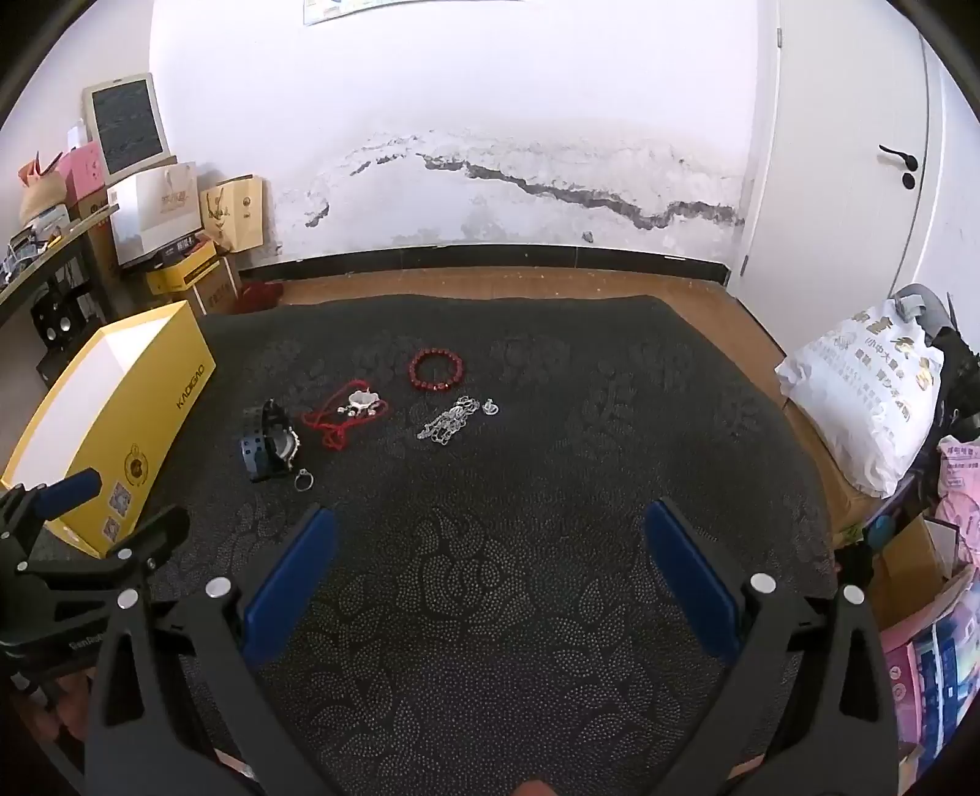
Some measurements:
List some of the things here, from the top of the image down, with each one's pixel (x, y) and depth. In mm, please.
1. brown paper bag: [231, 214], 1192 mm
2. red cord necklace: [334, 438], 327 mm
3. black wristwatch: [270, 444], 264 mm

